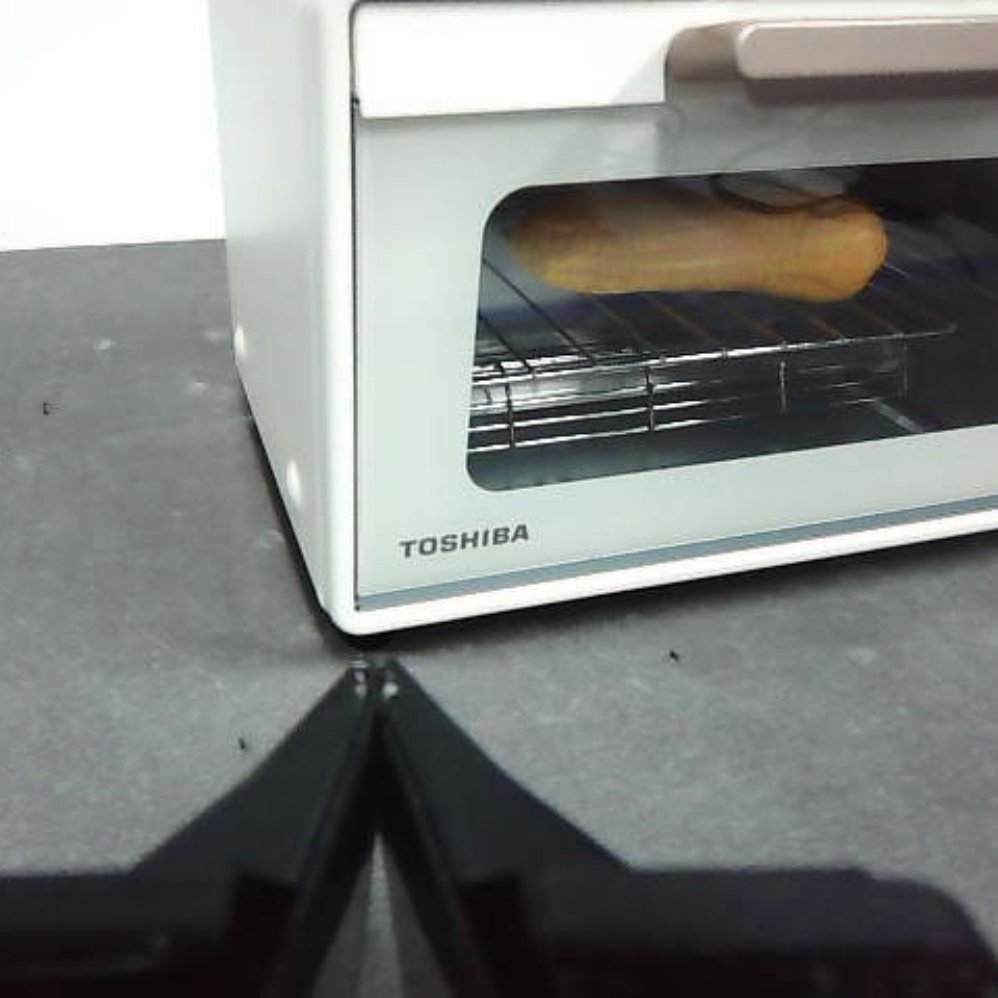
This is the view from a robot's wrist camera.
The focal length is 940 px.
Does the end effector need a leftward or rightward shift to align with the oven handle? Reply in plain English.
Horizontally, the oven handle is offset from the gripper to the right.
by how far is the oven handle above or below the gripper axis in the wrist cam image
Give it in inches. Reply in plain English.
In the gripper's frame, the oven handle sits relative to its pointing line, up or down, at 3.7 in up.
